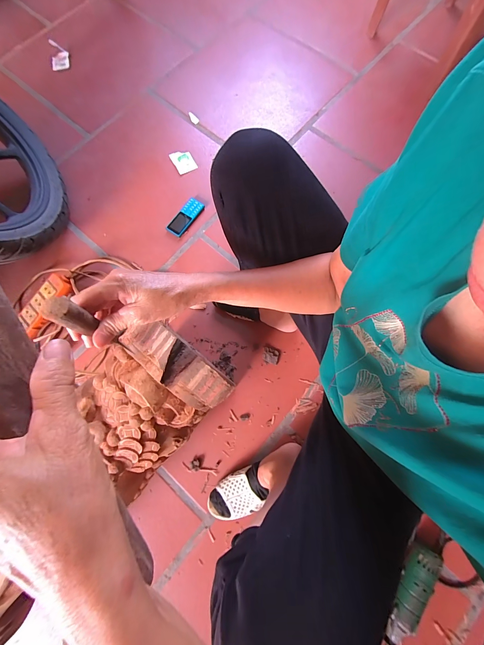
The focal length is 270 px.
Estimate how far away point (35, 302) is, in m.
0.661
